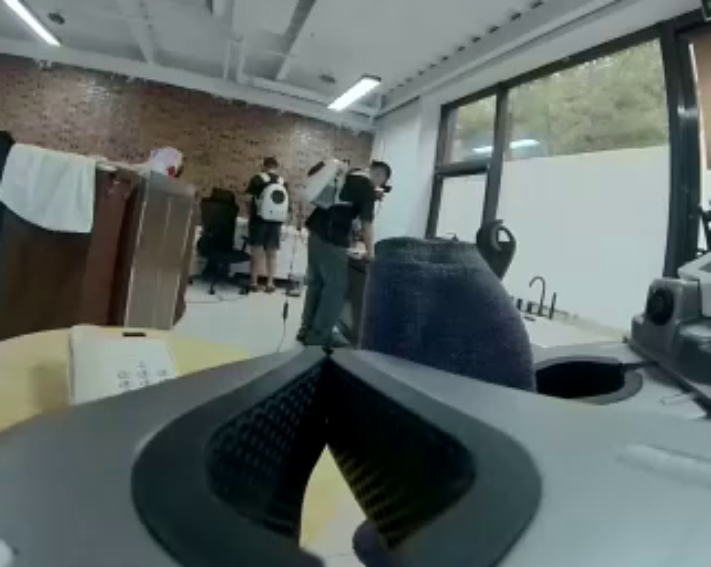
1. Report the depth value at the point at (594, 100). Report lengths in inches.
Roughly 82.9 inches from the viewpoint.
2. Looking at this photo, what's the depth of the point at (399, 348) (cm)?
Estimated at 13.4 centimeters.
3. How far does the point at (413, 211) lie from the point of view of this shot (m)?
The camera is 3.837 meters from the point at (413, 211).
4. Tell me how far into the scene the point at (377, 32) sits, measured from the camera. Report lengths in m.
2.595 meters, roughly.
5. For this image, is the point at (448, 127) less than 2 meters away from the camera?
No
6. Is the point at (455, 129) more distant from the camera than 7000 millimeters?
No
